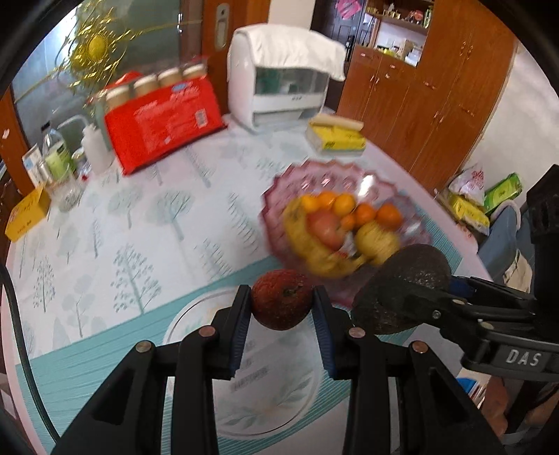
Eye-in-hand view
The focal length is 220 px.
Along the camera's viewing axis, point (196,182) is 391 mm out.
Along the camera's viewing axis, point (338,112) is 2026 mm out.
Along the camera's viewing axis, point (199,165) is 426 mm out.
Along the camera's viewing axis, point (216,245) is 317 mm out.
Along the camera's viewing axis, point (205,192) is 379 mm out.
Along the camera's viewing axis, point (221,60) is 448 mm out.
